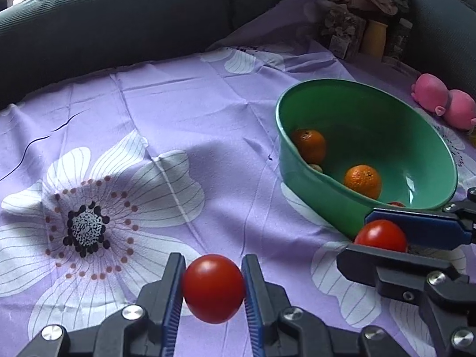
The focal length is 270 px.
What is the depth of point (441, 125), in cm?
42.0
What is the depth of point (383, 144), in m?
0.30
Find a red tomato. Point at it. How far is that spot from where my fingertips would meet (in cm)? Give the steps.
Where the fingertips would meet: at (216, 264), depth: about 13.1 cm
Red tomato: at (214, 288), depth: about 9.9 cm
Forward = object depth - fingertip depth = 9.9 - 13.1 = -3.2 cm
Right of the fingertips: about -0.1 cm
Down from the fingertips: about 0.1 cm
Distance = sqrt(forward^2 + right^2 + down^2) = sqrt((-3.2)^2 + (-0.1)^2 + 0.1^2) = 3.2 cm
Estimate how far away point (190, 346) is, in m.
0.18
